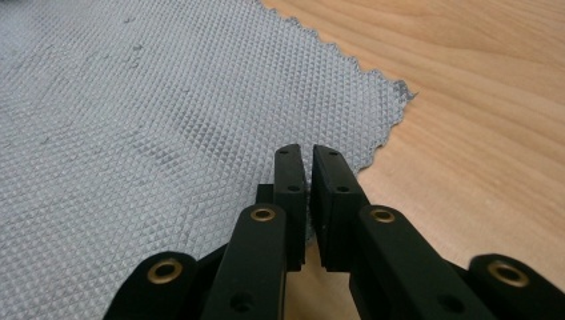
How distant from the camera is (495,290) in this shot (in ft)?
0.171

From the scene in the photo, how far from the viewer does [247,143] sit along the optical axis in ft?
0.346

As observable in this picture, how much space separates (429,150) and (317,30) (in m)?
0.086

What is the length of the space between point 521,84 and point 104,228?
18.4cm

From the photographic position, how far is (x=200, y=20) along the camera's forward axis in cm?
15.8

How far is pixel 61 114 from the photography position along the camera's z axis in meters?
0.117

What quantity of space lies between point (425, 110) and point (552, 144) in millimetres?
52

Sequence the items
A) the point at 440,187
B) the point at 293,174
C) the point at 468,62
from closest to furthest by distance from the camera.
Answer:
1. the point at 293,174
2. the point at 440,187
3. the point at 468,62

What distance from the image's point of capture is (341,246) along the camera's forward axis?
0.249ft

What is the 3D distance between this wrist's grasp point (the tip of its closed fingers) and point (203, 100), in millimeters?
52

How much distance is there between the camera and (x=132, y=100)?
121 mm

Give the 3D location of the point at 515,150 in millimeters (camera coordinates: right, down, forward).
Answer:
(97, -4, 119)

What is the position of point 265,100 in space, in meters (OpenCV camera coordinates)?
(-0.007, -0.024, 0.119)

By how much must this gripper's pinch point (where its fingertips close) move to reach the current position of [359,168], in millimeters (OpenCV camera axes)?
(22, -3, 4)

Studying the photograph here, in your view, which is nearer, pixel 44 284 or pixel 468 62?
pixel 44 284

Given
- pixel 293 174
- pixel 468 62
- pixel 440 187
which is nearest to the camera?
pixel 293 174

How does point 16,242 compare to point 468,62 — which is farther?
point 468,62

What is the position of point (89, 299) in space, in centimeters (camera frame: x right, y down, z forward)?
(-5.5, 4.0, 8.2)

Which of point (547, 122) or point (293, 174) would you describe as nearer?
point (293, 174)

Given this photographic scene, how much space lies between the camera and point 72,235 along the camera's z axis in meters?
0.091

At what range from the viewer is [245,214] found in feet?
0.229

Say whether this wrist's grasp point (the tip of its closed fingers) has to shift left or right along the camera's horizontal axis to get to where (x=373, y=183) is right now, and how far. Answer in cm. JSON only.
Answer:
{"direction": "right", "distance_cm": 2.7}

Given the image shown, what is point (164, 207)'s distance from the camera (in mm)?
94

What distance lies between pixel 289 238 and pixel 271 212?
10 mm

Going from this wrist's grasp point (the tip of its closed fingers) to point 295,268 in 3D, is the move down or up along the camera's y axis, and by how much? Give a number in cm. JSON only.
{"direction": "down", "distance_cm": 2.3}

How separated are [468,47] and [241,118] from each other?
123mm

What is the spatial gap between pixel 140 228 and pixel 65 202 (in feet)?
0.094
